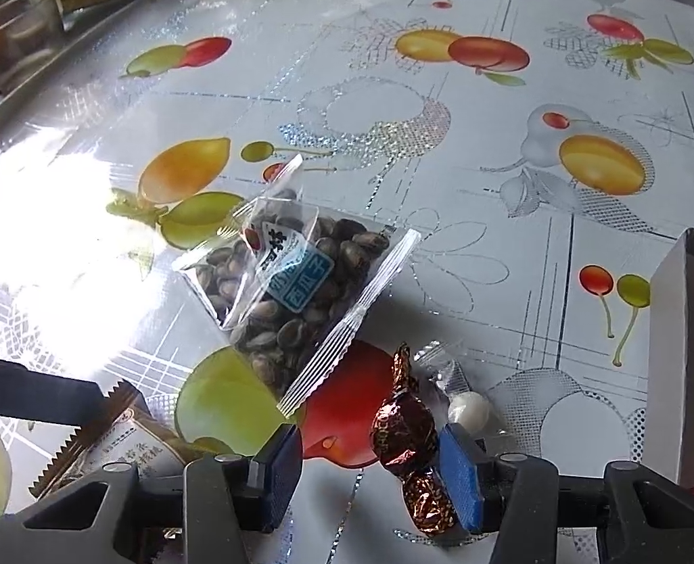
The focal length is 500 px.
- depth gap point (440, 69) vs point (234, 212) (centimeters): 8.7
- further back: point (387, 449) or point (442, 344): point (442, 344)
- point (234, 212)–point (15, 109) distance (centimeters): 27.1
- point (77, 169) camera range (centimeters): 29.8
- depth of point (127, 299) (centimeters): 22.9
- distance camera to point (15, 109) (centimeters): 34.0
